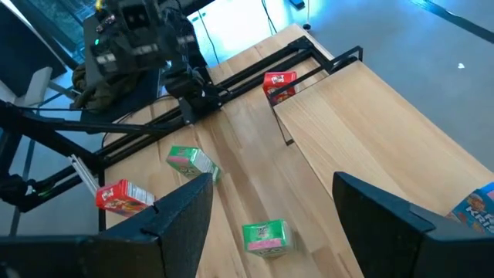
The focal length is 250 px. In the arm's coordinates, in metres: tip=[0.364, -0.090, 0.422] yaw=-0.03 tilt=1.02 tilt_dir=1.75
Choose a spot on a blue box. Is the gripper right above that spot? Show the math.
Blue box: at (472, 212)
Where the gripper would land: below the picture
Gap right in the picture ≈ 0.152 m
Gap up in the picture ≈ 0.035 m
Picture right, in the arm's axes = (cos(yaw), sin(yaw)) = (cos(-0.03), sin(-0.03)) = (1.000, -0.030)
Picture up, in the arm's axes = (-sin(yaw), cos(yaw)) = (0.030, 1.000)
Move = gap right · picture right + gap up · picture up = 0.152 · (1.000, -0.030) + 0.035 · (0.030, 1.000) = (0.153, 0.030) m
Goal = tip + move = (0.364, -0.090) + (0.153, 0.030) = (0.517, -0.060) m
Distance to move = √(0.153² + 0.030²) = 0.156 m
Lined up (within 0.02 m)? 0.156 ≥ 0.02, so no
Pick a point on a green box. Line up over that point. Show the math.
Green box: at (187, 158)
Where the gripper would land: below the picture
Gap right in the picture ≈ -0.249 m
Gap up in the picture ≈ 0.227 m
Picture right, in the arm's axes = (cos(yaw), sin(yaw)) = (cos(-0.03), sin(-0.03)) = (1.000, -0.030)
Picture up, in the arm's axes = (-sin(yaw), cos(yaw)) = (0.030, 1.000)
Move = gap right · picture right + gap up · picture up = -0.249 · (1.000, -0.030) + 0.227 · (0.030, 1.000) = (-0.242, 0.234) m
Goal = tip + move = (0.364, -0.090) + (-0.242, 0.234) = (0.122, 0.144) m
Distance to move = √((-0.242)² + 0.234²) = 0.337 m
Lined up to begin with (within 0.02 m)? 0.337 ≥ 0.02, so no
